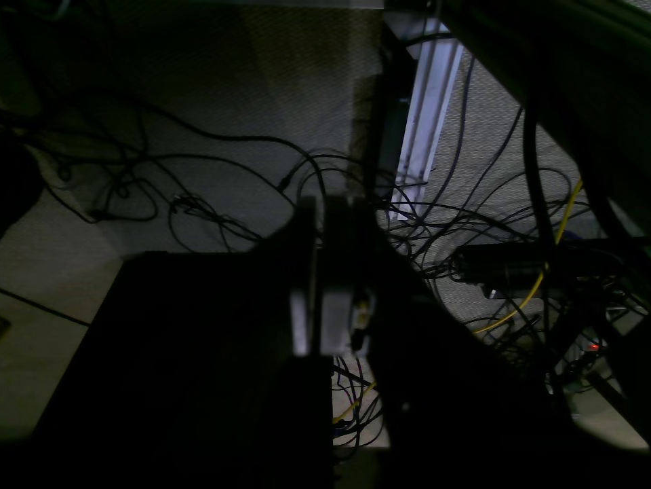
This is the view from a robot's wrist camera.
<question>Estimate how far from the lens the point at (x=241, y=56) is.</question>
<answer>0.549 m</answer>
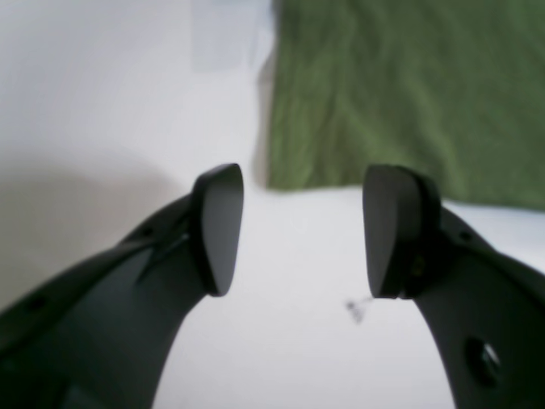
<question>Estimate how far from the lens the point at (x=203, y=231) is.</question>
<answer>0.087 m</answer>
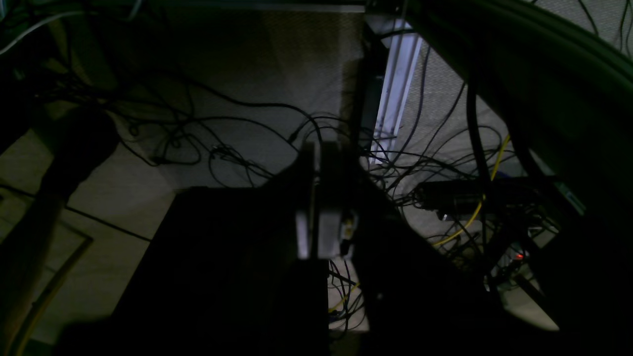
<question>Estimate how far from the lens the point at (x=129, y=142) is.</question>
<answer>0.732 m</answer>
